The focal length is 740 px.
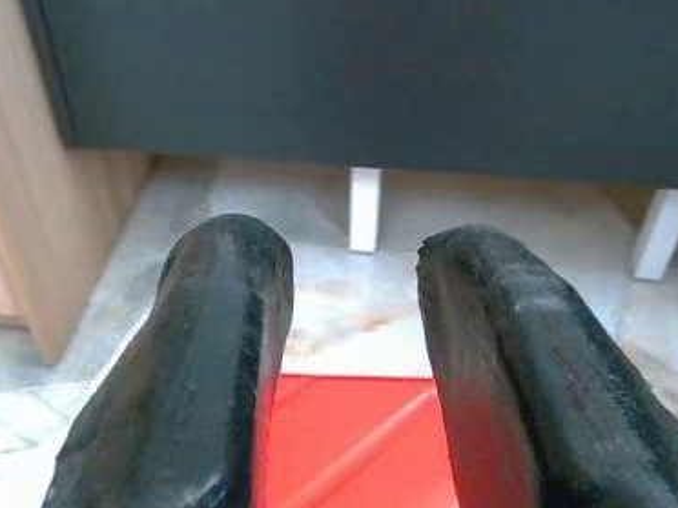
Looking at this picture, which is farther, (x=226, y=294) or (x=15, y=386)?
(x=15, y=386)

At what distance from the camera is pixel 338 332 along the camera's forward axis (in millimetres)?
984

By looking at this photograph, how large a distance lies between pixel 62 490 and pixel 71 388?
2.973 ft

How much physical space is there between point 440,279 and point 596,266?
106.5cm

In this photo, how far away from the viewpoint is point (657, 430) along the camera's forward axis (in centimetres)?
6.3

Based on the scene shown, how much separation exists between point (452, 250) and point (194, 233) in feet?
0.107

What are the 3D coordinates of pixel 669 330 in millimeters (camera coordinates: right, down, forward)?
(442, 104, 998)

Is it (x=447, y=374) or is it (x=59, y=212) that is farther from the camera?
(x=59, y=212)

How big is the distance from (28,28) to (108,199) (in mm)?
301

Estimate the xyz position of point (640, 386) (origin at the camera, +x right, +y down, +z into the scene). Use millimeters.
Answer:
(26, 12, 65)

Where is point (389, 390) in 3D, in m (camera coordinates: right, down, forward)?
(0.022, 0.063, 0.338)

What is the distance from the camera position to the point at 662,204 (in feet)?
3.209

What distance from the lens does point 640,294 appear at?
1051 millimetres

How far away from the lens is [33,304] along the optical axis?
0.859m

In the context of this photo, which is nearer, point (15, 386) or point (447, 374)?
point (447, 374)

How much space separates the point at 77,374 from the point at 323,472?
702mm

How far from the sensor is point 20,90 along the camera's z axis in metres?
0.798

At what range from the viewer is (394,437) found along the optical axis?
1.041 feet

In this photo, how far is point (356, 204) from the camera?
1.045 meters

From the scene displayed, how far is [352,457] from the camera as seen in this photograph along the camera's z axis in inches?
12.16

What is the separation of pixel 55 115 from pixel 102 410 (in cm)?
88.4
